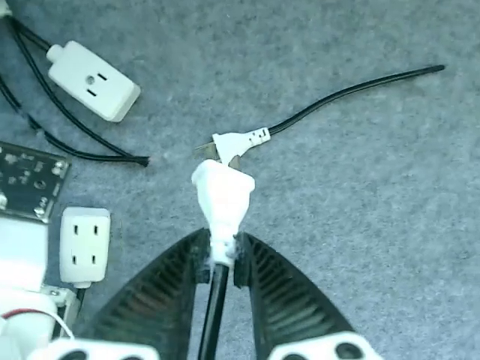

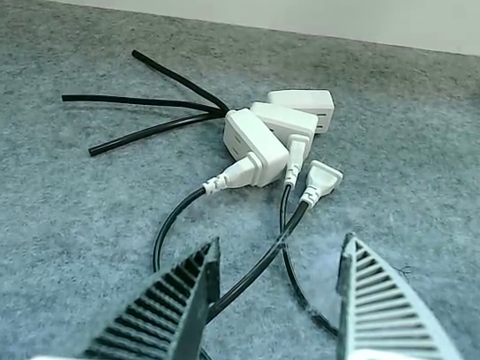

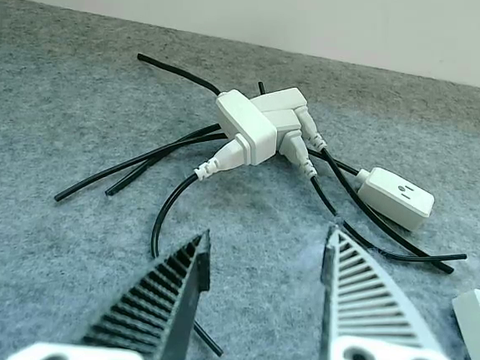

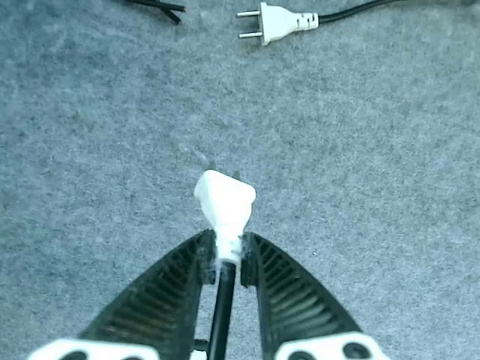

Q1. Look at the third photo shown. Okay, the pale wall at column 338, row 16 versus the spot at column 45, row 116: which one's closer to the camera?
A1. the spot at column 45, row 116

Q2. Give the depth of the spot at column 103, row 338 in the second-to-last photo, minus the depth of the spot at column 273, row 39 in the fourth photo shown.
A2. -5 inches

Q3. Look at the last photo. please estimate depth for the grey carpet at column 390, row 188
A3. about 10 inches

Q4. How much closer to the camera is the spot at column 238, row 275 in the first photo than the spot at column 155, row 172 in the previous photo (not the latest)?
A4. 5 inches

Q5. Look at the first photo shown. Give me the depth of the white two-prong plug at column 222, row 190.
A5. about 5 inches

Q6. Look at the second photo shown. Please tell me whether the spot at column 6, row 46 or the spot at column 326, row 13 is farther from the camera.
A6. the spot at column 326, row 13

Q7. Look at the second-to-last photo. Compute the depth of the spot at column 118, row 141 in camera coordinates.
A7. about 11 inches

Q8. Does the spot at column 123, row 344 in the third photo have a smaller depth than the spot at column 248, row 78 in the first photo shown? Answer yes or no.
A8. yes

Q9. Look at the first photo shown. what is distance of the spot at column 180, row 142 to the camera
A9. about 9 inches

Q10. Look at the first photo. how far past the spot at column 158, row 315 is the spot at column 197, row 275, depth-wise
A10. about 1 inch

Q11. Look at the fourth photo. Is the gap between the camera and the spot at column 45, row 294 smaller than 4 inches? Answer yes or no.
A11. no

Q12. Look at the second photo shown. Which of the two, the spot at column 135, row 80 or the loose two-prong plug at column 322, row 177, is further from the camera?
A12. the spot at column 135, row 80

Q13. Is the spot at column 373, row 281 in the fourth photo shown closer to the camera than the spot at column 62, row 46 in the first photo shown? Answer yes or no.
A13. no

